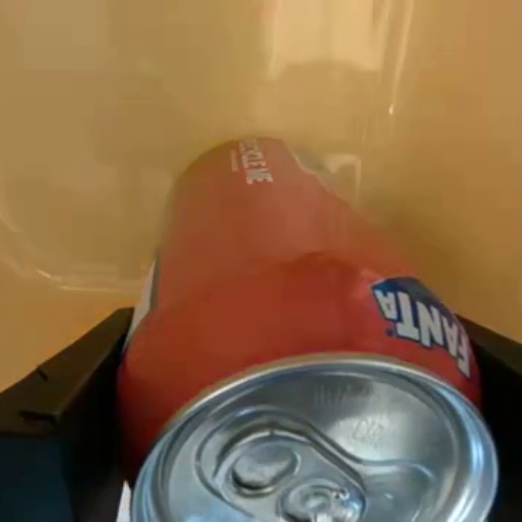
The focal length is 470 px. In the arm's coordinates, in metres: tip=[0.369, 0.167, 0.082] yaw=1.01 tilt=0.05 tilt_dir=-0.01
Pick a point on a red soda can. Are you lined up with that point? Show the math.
Red soda can: pixel (300, 364)
Going straight down, the gripper lands at: (303, 343)
Gap right in the picture ~ -0.006 m
Gap up in the picture ~ 0.026 m, ignoring height (the point only appears below the landing spot because of the viewpoint)
Picture right, in the arm's axes = (cos(yaw), sin(yaw)) = (cos(1.01), sin(1.01)) = (0.532, 0.847)
Picture up, in the arm's axes = (-sin(yaw), cos(yaw)) = (-0.847, 0.532)
Move = gap right * picture right + gap up * picture up = -0.006 * (0.532, 0.847) + 0.026 * (-0.847, 0.532) = (-0.025, 0.009) m
Goal = tip + move = (0.369, 0.167) + (-0.025, 0.009) = (0.344, 0.176) m
Length of the move = sqrt((-0.025)**2 + 0.009**2) = 0.027 m
Lined up (within 0.02 m)? 0.027 >= 0.02, so no
